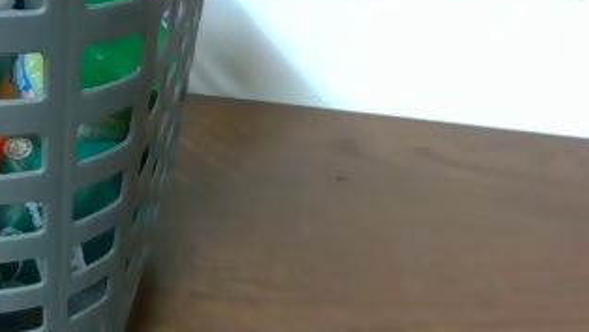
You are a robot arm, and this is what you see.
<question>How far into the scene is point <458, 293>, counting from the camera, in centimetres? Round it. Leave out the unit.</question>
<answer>41</answer>
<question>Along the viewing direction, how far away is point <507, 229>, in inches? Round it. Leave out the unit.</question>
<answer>19</answer>
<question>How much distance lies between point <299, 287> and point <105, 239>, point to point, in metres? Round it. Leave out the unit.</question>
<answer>0.19</answer>
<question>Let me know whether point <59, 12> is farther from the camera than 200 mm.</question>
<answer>No</answer>
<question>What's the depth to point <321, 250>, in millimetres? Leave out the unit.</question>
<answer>427</answer>
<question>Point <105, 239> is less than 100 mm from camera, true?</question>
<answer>No</answer>
